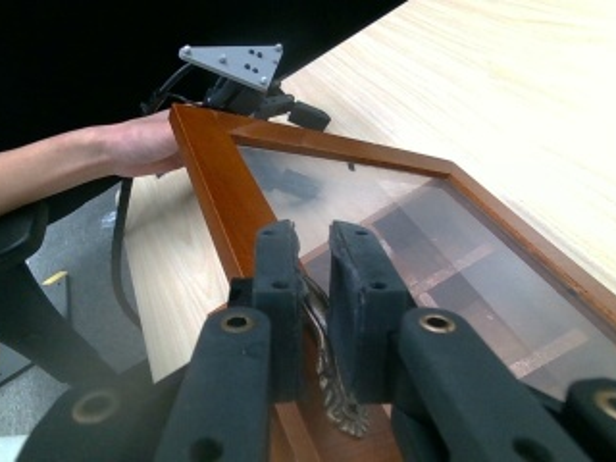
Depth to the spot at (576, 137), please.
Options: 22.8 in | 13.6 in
13.6 in
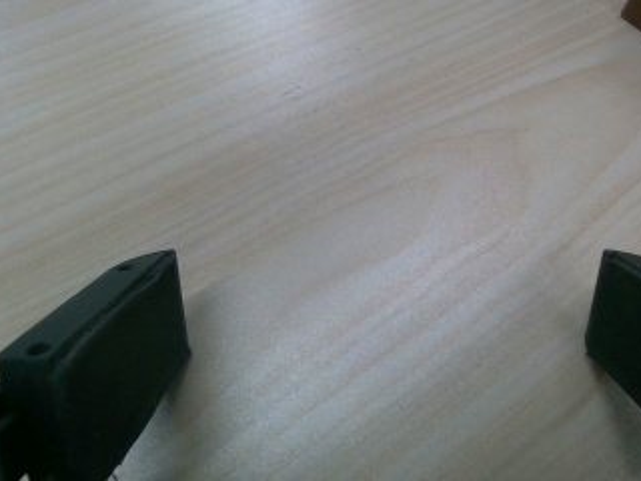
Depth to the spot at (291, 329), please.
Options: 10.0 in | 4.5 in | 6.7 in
4.5 in
